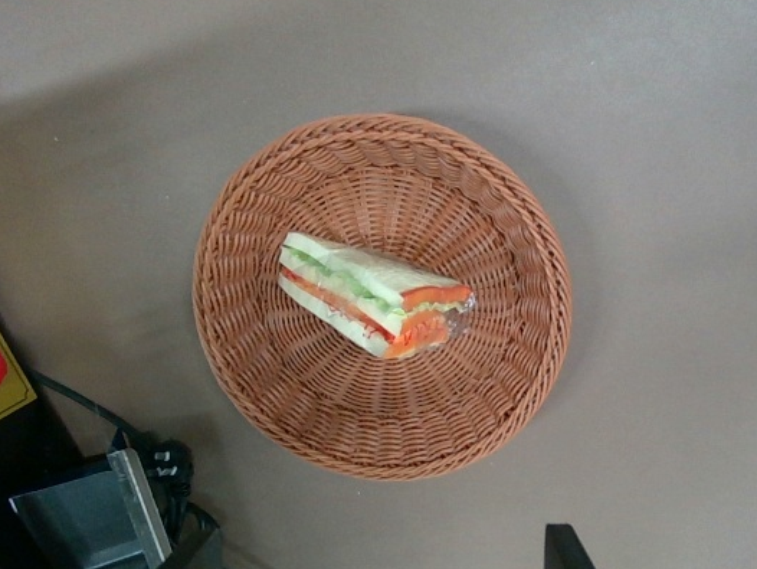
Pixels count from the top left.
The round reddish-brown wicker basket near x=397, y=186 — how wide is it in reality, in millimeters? 293 millimeters.
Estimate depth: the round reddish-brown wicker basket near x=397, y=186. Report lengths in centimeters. 44.7 centimeters.
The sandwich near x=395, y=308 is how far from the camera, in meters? 0.356 meters.
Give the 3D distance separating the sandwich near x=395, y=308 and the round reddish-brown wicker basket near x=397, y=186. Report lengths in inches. 5.4 inches.
